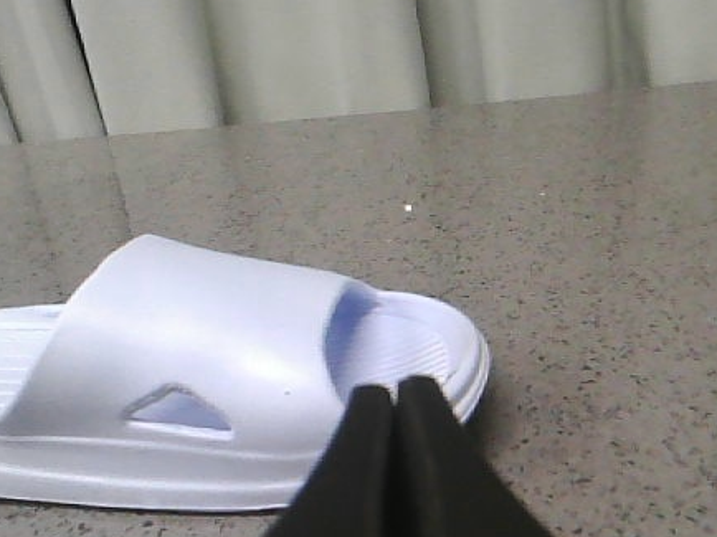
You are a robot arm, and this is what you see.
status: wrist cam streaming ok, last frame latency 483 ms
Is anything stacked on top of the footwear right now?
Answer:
No, nothing is resting on top of it.
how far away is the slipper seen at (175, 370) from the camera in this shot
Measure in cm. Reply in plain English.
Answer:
The distance from the camera to the slipper seen at (175, 370) is 23.7 centimetres.
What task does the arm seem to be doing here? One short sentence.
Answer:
It looks like the gripper is approaching a slipper on the speckled surface, probably to pick it up.
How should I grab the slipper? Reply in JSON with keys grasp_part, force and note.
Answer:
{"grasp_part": "edge of the strap", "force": "gentle", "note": "strap looks flexible, so close slowly and check the hold before lifting"}
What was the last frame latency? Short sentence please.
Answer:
The last frame latency was 483 ms.
